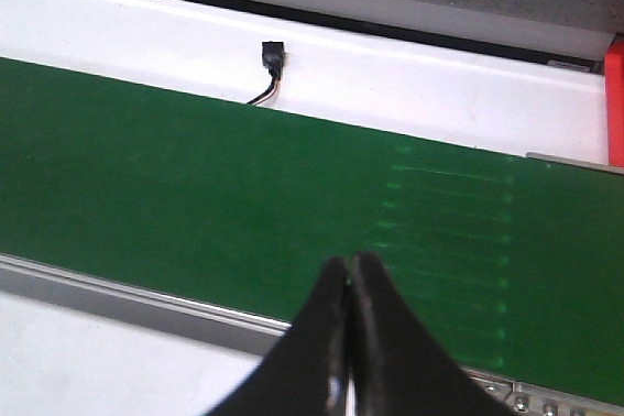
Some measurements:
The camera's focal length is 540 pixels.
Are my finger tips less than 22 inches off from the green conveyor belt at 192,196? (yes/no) Yes
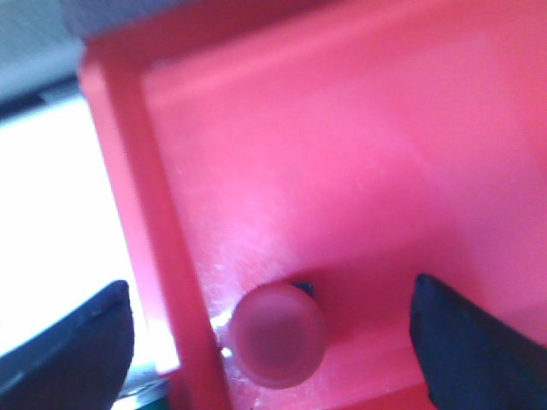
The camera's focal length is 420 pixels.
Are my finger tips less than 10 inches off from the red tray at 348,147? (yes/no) Yes
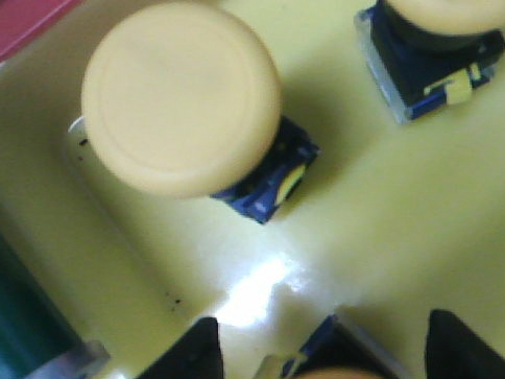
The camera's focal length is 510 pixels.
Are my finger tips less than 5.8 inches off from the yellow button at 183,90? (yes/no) Yes
